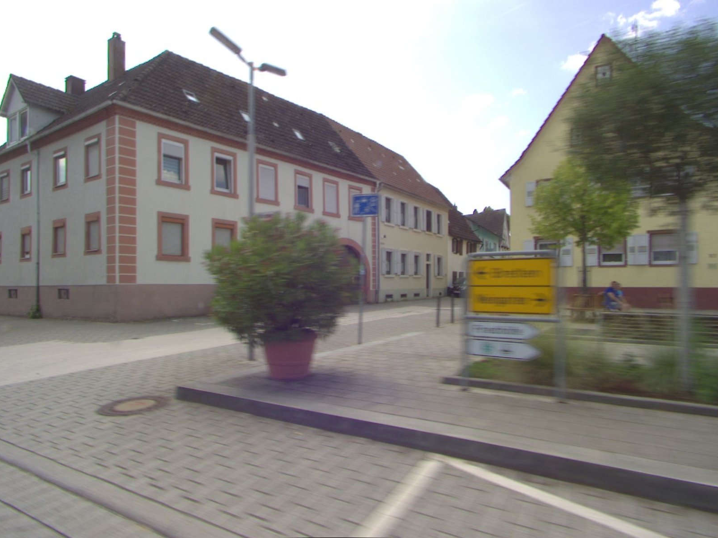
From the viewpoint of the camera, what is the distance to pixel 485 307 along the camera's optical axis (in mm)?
5017

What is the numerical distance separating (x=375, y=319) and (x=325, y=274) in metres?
11.6

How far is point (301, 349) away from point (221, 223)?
13.5m

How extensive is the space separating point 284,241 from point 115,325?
36.1 feet

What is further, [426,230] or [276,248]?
[426,230]

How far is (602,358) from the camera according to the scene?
18.5ft

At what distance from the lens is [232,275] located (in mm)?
5477

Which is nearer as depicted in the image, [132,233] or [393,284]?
[132,233]

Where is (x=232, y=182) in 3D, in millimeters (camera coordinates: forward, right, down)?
(18395, -5330, -3505)

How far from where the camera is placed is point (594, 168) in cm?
563

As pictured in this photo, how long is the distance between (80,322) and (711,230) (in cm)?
2562

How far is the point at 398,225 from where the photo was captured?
28426 mm

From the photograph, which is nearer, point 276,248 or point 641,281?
point 276,248

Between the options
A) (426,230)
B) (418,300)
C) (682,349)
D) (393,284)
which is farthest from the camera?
(426,230)

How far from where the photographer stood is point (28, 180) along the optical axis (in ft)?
61.7

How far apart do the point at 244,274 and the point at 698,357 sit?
463 centimetres

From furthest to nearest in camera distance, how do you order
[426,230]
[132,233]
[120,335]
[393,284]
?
[426,230] → [393,284] → [132,233] → [120,335]

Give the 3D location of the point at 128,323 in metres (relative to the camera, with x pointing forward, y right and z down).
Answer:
(14.34, -7.71, 1.74)

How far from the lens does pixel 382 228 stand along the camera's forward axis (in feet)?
87.1

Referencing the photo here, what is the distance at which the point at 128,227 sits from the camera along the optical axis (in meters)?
14.8

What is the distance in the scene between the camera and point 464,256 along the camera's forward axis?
3917cm

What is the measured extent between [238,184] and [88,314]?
754 centimetres

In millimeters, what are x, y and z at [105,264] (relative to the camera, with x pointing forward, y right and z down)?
(15016, -8899, -158)
